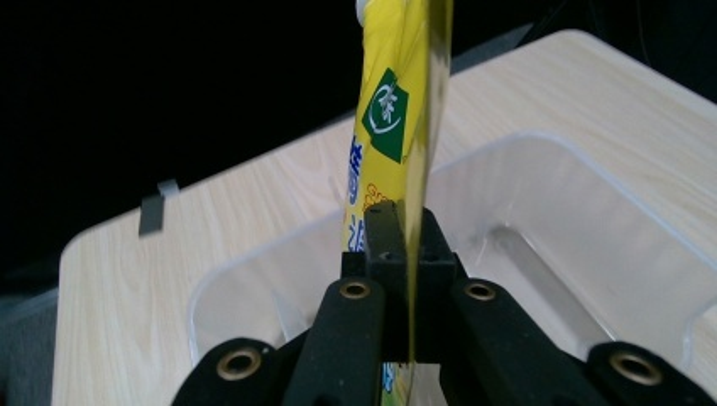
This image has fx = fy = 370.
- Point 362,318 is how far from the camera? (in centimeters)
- The depth is 6.4 centimeters.
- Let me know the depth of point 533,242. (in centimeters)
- It's about 27.7 centimeters away.
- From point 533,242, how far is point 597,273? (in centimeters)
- Roughly 5.1 centimeters in a straight line.
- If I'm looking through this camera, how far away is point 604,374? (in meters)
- The camera is 0.053 meters from point 604,374.
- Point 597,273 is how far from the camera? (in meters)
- Estimated at 0.233 meters.
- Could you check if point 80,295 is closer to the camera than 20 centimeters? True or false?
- False
